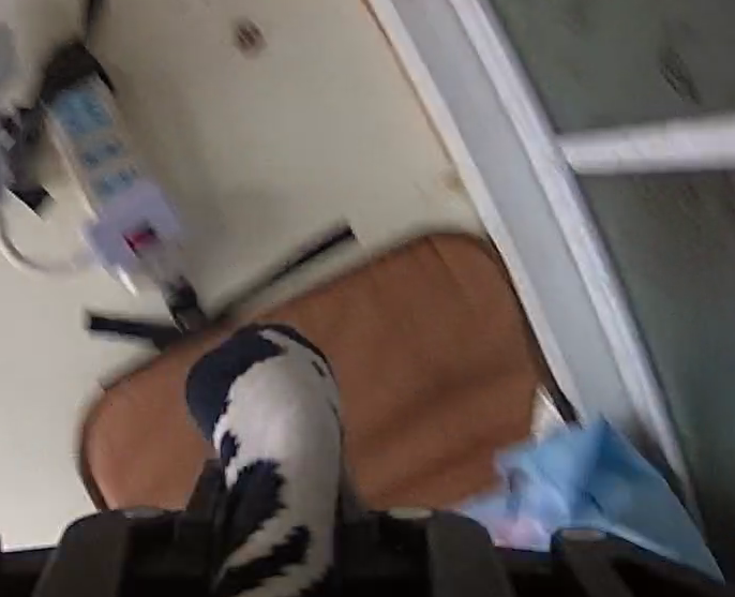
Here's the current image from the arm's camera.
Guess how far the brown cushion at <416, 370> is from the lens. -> 66 cm
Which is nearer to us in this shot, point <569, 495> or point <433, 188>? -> Point <569, 495>
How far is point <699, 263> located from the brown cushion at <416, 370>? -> 25 cm
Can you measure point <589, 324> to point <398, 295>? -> 18 cm
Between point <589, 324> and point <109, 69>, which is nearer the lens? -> Point <109, 69>
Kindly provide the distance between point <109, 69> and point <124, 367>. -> 24 cm
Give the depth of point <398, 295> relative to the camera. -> 65 cm
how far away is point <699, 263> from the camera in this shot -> 54 cm
